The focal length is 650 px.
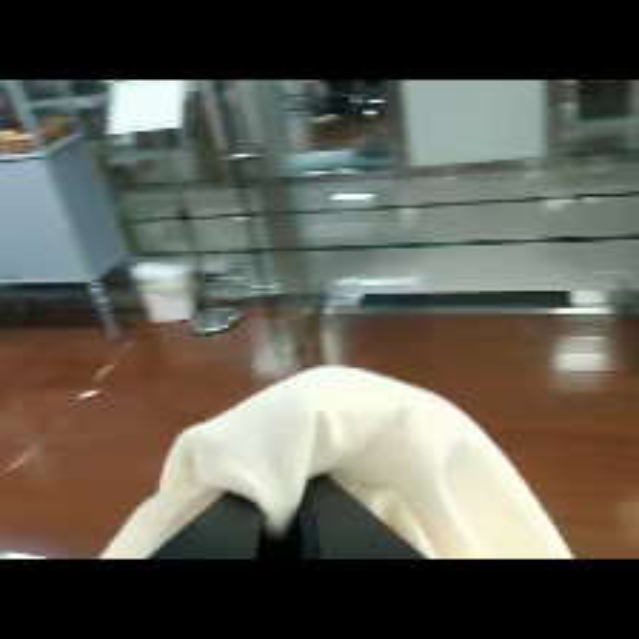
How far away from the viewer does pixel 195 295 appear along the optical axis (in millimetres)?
2527

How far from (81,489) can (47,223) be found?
998mm

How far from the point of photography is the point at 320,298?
238.3cm

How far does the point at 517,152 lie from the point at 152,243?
4.319 feet

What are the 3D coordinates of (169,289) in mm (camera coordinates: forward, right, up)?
(2483, -408, 253)

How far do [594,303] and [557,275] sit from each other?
0.150 m

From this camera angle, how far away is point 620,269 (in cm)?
197.7

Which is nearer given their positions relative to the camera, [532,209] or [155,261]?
[532,209]

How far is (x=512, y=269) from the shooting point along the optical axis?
208.8 cm

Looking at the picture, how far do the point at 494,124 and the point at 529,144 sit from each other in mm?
110

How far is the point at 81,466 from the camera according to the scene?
1833 mm

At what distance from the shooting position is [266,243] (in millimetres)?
2319

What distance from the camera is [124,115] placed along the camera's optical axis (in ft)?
6.703

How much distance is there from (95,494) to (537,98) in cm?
156.0

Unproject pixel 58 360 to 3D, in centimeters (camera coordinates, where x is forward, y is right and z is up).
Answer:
(239.8, -80.1, -1.8)

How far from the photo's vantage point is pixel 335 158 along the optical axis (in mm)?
2029

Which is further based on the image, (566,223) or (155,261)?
(155,261)

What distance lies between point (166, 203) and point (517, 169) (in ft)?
3.871

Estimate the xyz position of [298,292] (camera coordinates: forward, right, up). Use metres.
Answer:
(2.401, 0.077, 0.234)

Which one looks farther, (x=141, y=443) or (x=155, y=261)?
(x=155, y=261)

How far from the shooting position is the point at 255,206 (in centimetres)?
224.3
